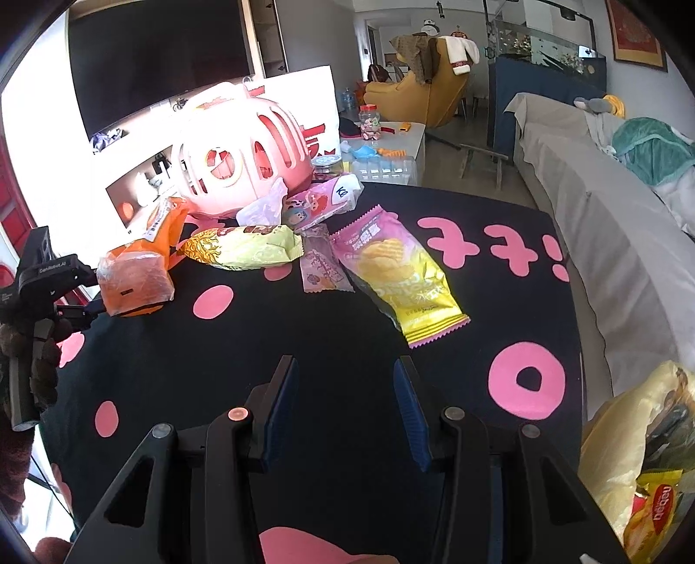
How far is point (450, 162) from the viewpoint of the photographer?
1.634m

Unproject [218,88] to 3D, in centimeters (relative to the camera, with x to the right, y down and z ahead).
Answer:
(-15.6, -25.3, 22.7)

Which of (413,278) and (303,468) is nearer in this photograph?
(303,468)

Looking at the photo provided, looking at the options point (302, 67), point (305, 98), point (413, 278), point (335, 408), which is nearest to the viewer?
point (335, 408)

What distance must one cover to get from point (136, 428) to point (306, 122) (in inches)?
25.16

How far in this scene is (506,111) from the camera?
51.34 inches

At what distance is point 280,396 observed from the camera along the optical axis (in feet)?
0.294

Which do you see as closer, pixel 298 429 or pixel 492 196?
pixel 298 429

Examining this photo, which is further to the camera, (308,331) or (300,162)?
(300,162)

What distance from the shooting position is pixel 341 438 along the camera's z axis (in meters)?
0.137

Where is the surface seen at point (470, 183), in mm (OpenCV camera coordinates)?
(752, -668, 1392)

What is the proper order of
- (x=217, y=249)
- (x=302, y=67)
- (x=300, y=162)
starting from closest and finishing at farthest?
1. (x=217, y=249)
2. (x=300, y=162)
3. (x=302, y=67)

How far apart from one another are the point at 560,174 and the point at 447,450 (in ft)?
4.004

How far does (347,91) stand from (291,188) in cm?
444.1

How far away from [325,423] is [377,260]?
0.126m

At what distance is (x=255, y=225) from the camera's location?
258 mm

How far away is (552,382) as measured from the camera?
0.131 meters

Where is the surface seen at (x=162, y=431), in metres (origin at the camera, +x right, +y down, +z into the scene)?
(-0.057, 0.043, 0.060)

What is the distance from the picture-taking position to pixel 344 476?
122 mm

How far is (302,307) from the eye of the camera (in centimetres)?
20.8

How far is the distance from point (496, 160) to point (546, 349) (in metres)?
1.960

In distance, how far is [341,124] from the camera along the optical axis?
978 millimetres

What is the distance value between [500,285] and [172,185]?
206.3 cm
